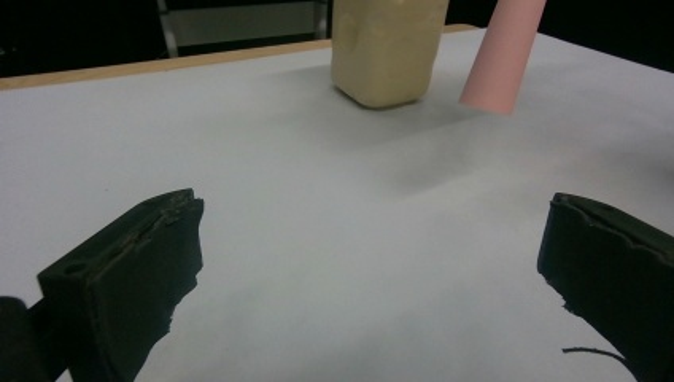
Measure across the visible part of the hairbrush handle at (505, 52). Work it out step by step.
Real size ≈ 2.6 cm
Edges: (481, 45), (528, 59)
Size in the image = sqrt((528 - 481)^2 + (59 - 45)^2) = 49 px
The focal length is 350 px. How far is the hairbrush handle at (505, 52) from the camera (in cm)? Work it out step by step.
Depth = focal length * real size / size in the image = 350 * 2.6 / 49 = 18.6 cm
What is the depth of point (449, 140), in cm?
29.6
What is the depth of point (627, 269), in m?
0.068
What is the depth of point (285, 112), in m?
0.319
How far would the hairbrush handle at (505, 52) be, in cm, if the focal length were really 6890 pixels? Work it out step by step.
Depth = focal length * real size / size in the image = 6890 * 2.6 / 49 = 365.6 cm
